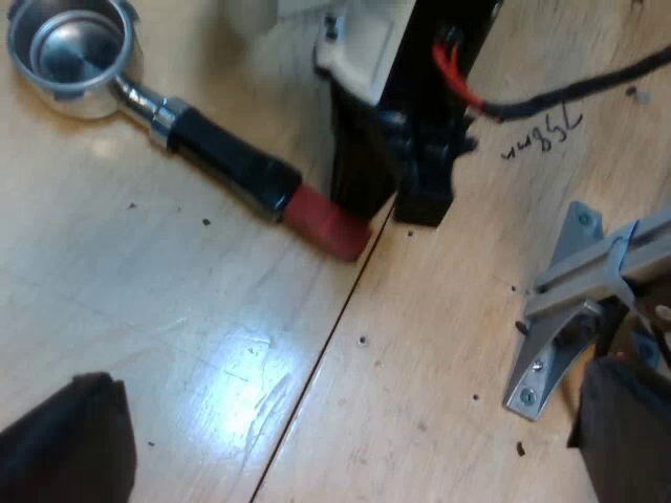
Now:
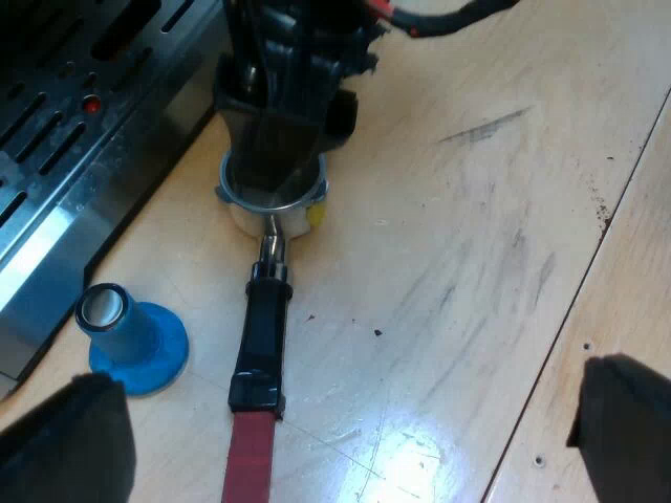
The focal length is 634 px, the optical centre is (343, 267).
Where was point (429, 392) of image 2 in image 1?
[259, 281]
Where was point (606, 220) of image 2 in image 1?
hidden
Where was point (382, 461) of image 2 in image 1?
[210, 349]
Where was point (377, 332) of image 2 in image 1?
[206, 221]
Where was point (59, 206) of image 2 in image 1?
out of view
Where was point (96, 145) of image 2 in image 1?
out of view
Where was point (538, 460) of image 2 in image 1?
[362, 340]
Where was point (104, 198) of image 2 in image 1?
out of view
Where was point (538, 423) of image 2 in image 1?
[363, 307]
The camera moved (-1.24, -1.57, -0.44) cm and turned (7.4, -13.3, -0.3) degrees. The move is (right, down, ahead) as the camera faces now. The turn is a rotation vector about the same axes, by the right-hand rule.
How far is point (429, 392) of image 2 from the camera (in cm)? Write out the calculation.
Match in image 1: (259, 281)
Lens distortion: small
Without the rotation = (259, 281) rotated by (-7.4, 13.3, 0.3) degrees = (407, 364)
Shift in y = 364 − 392 = -28 px
Pixels from centre = 364 − 267 = 97 px
Depth = (focal length × move down − pixels from centre × move ahead) ÷ shift = (634 × (-1.57) − 97 × (-0.44)) ÷ (-28) = (-995.38 − (-42.68)) ÷ (-28) = -952.7 ÷ (-28) = 34.0 cm
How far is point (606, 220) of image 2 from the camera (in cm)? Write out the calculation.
Match in image 1: hidden, so can't triangulate
Depth ≈ 39.0 cm
